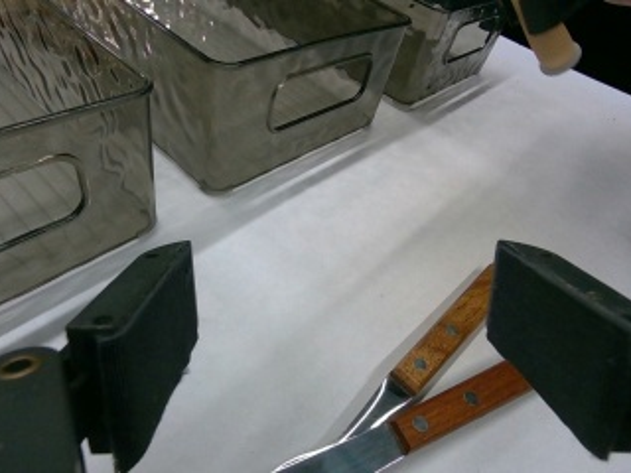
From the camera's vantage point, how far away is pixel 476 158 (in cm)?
31.9

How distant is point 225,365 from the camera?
6.72 inches

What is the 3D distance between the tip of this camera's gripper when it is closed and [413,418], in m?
0.080

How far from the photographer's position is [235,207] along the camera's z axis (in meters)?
0.231

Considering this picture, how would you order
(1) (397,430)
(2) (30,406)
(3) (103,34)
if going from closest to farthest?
(2) (30,406)
(1) (397,430)
(3) (103,34)

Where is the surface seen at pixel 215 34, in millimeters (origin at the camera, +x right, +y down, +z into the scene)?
(-86, -174, 365)

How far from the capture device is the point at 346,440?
0.494 feet

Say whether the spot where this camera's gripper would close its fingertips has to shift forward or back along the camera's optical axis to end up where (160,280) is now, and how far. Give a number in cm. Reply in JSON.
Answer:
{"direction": "back", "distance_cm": 3.5}

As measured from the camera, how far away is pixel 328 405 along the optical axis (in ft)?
0.553

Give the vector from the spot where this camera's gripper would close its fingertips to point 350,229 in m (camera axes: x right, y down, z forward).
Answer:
(0.011, -0.011, 0.126)

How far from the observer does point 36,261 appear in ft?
0.538

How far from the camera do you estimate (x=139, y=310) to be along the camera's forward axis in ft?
0.227

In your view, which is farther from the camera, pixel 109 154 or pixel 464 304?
pixel 464 304

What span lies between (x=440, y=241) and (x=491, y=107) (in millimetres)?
202

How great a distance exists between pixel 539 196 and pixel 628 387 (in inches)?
10.38

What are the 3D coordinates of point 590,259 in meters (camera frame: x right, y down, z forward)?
(0.171, 0.014, 0.267)

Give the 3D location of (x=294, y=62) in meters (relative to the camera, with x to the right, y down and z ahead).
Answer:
(-0.010, -0.085, 0.208)

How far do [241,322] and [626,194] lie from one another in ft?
1.036

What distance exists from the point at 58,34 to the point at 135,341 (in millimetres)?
190

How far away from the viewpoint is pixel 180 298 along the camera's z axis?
0.286 ft

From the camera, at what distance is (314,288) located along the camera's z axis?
206 mm

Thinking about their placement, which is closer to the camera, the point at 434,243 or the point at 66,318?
the point at 66,318

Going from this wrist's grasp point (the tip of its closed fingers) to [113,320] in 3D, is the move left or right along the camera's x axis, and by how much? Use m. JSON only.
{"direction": "left", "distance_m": 0.039}

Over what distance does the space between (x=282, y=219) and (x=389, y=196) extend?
0.074 meters

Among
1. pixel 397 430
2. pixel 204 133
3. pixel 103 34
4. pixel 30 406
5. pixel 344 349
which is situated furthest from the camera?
pixel 103 34

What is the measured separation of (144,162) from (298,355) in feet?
0.339

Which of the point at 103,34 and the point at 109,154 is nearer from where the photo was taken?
the point at 109,154
